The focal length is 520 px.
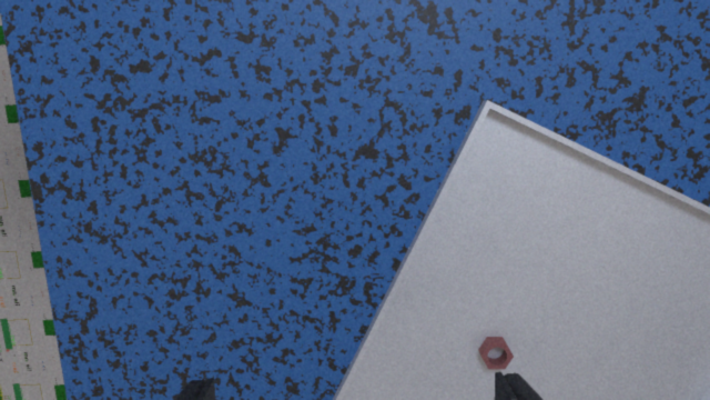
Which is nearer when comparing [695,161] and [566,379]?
[695,161]

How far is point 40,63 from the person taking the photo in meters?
0.29

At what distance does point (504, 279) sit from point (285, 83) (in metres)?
0.16

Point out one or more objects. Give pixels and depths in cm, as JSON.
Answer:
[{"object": "nut", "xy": [499, 360], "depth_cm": 30.2}]

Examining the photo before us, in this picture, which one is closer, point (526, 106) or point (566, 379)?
point (526, 106)

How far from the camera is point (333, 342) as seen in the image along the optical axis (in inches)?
12.24

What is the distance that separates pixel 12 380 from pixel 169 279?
1.18 meters

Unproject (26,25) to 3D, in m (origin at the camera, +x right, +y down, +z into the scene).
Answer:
(-0.179, -0.095, 0.285)

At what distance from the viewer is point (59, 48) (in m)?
0.29

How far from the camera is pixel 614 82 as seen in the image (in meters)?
0.28

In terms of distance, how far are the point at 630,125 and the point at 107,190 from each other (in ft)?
0.96

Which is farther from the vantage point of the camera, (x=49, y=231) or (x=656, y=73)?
(x=49, y=231)

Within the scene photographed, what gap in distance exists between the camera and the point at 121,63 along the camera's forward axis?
287 millimetres

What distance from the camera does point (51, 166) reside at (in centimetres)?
29.8

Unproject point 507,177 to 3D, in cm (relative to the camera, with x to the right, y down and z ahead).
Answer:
(8.4, -1.2, 28.7)

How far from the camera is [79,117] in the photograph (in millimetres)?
293

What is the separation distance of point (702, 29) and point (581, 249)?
13.0 cm

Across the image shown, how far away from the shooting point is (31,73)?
0.950ft
